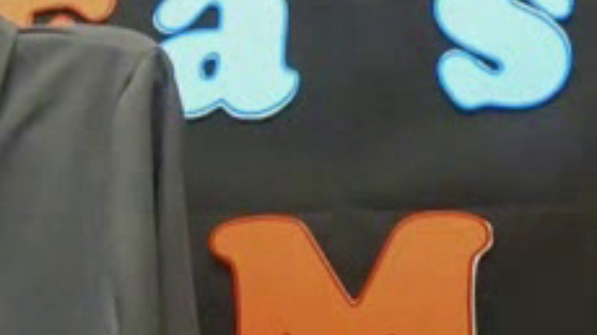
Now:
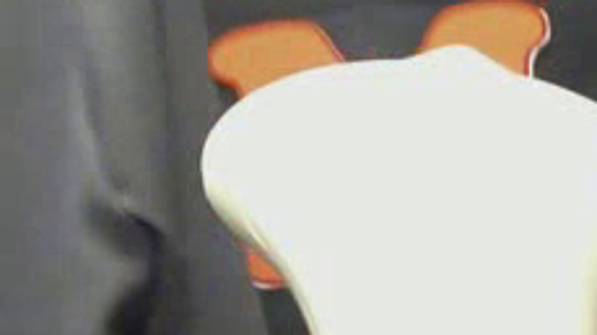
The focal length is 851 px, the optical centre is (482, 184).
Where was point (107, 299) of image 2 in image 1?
out of view
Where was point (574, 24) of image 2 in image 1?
[513, 235]
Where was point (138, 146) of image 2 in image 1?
[143, 331]
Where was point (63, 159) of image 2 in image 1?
[96, 330]
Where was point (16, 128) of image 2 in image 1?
[70, 309]
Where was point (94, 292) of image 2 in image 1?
out of view
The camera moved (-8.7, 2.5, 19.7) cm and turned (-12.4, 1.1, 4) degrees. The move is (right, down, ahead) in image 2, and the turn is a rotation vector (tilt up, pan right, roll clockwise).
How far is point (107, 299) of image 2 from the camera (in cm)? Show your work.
Match in image 1: out of view, so can't triangulate
Estimated depth ≈ 24.7 cm
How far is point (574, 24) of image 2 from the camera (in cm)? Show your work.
Match in image 1: (513, 235)
Lens distortion: too large to triangulate
Estimated depth ≈ 95.5 cm
